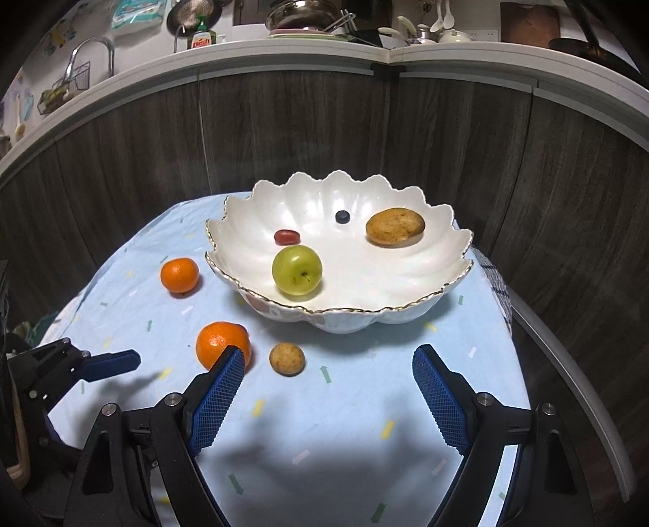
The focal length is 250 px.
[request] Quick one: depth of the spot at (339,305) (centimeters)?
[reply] Approx. 24.0 cm.
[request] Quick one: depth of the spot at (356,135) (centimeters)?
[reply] Approx. 54.1 cm.
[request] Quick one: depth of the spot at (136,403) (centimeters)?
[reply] Approx. 14.8 cm.
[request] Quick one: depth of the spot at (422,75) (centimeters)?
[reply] Approx. 36.4 cm.
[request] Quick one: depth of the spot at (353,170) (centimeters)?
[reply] Approx. 60.2 cm.
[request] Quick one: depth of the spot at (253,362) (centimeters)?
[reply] Approx. 19.6 cm.
